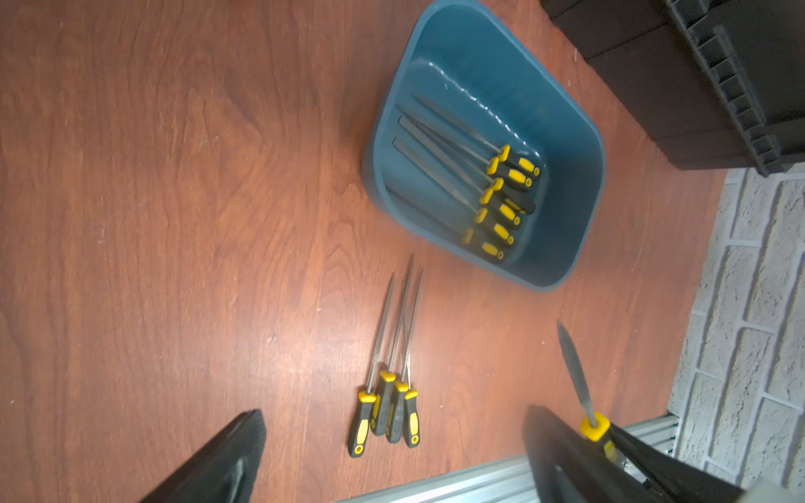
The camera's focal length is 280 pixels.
Q: Shift needed to aim at the shallow teal-blue plastic storage box at pixel <465, 65>, excluding any forward motion, in cm? Round it. Reply in plain English.
A: The gripper is lined up with the shallow teal-blue plastic storage box at pixel <465, 65> once it moves 6 cm to the right and 12 cm up.
Q: How far past the fingertips, in the pointing direction, is the shallow teal-blue plastic storage box at pixel <465, 65>, in cm? Round it. Reply in plain English.
A: The remaining forward travel before the fingers are even with the shallow teal-blue plastic storage box at pixel <465, 65> is 24 cm.
